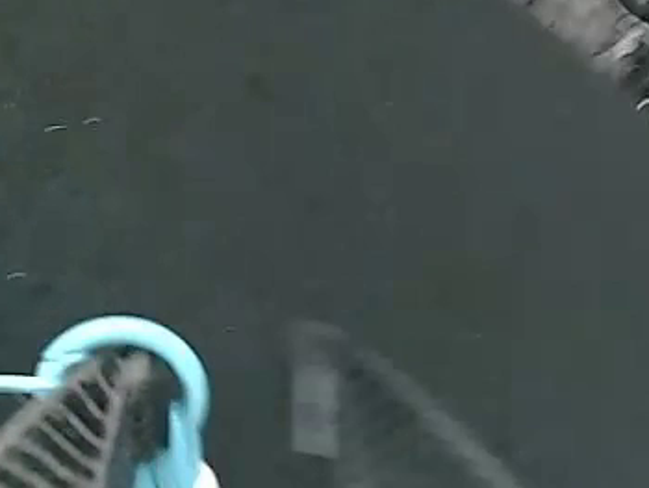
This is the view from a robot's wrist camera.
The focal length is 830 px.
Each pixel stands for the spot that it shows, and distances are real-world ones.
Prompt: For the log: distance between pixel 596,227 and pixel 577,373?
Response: About 68 mm

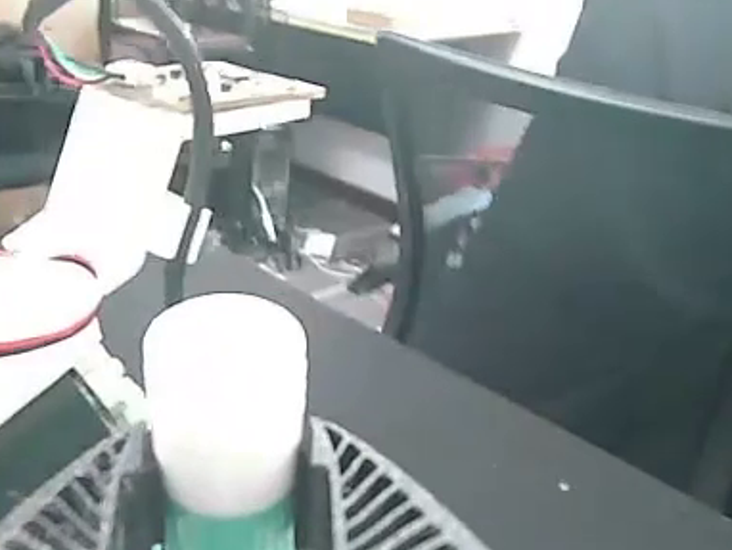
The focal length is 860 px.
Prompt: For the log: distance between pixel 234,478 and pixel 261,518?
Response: About 10 mm

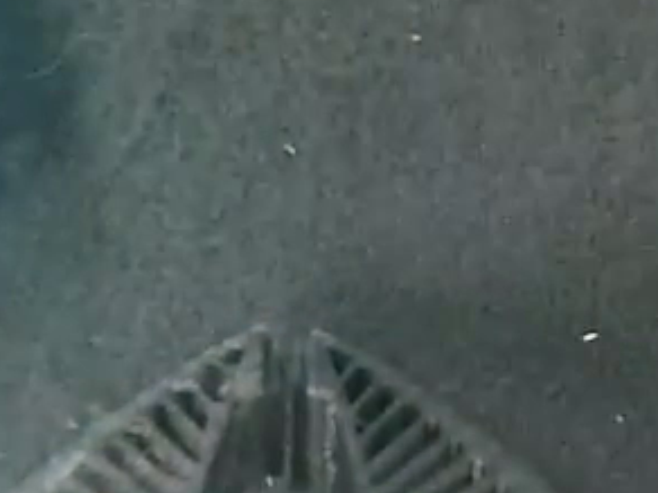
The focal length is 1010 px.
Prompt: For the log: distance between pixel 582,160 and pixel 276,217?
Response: About 45 mm

